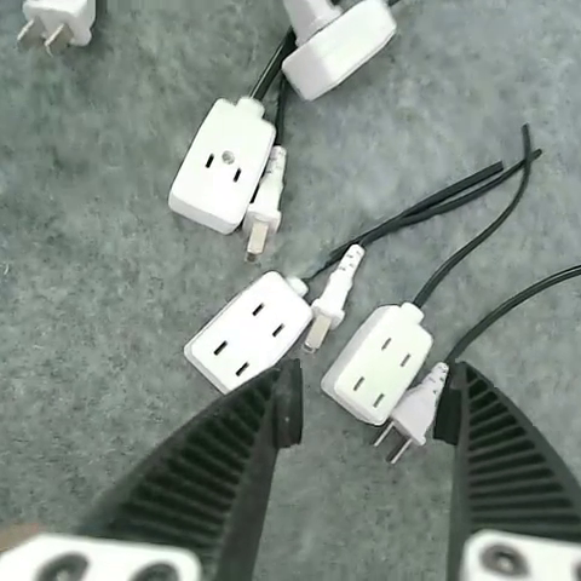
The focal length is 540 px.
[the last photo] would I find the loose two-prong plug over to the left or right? right
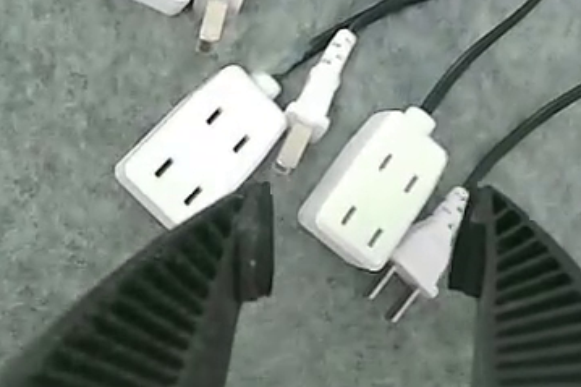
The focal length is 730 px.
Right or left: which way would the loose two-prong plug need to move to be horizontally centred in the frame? left
